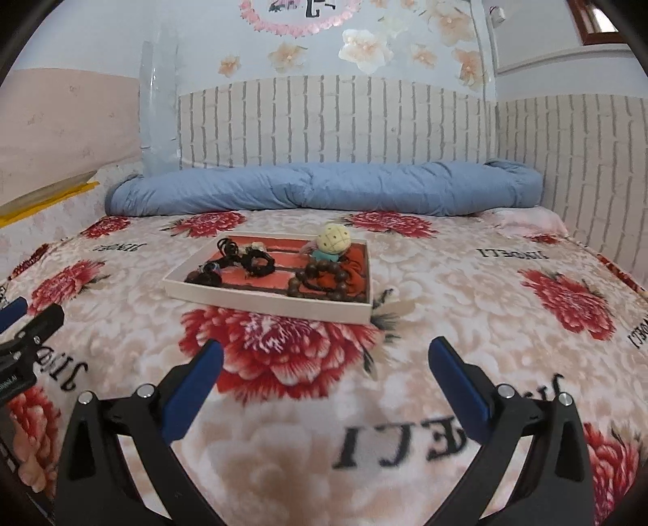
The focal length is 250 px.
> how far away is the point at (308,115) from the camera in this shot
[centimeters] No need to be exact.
Maybe 110 centimeters.
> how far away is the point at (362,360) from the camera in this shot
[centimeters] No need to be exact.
Maybe 27 centimeters.
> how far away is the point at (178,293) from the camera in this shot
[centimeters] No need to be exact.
Maybe 35 centimeters.
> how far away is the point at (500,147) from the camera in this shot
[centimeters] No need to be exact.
Maybe 105 centimeters.
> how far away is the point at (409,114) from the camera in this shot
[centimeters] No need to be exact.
Maybe 108 centimeters.
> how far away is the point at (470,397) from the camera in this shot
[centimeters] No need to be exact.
Maybe 7 centimeters.
